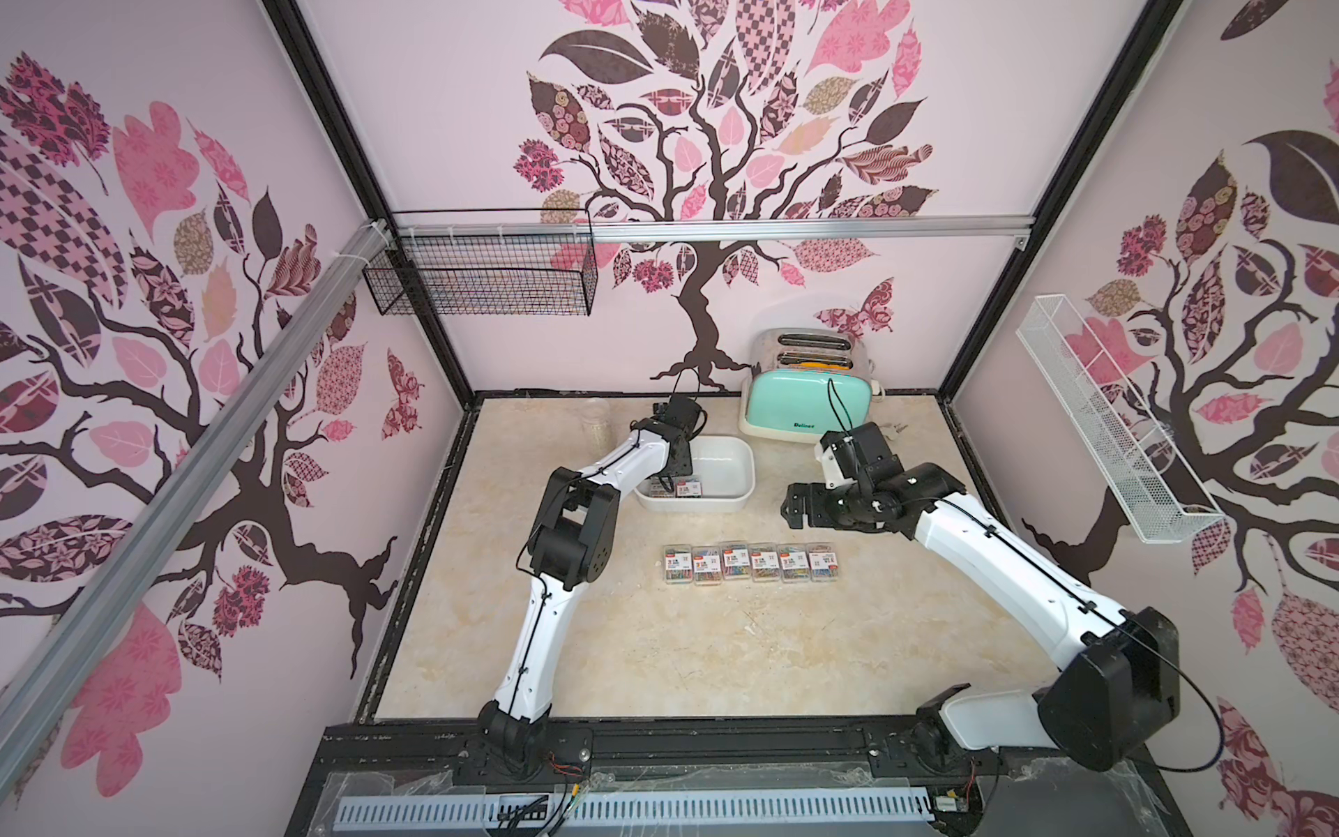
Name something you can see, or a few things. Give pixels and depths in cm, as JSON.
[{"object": "paper clip box", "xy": [795, 557], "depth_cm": 93.2}, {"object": "paper clip box", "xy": [823, 566], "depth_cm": 92.8}, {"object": "paper clip box side-left", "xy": [708, 560], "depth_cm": 93.0}, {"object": "paper clip box", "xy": [735, 556], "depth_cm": 93.5}, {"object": "paper clip box", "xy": [766, 558], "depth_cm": 93.2}, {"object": "paper clip box", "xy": [678, 559], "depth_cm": 93.0}]
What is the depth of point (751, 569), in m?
0.927
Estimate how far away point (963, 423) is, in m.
1.233
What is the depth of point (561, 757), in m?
0.747
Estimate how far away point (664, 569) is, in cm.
93.0
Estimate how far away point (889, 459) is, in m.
0.634
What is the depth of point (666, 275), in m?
1.046
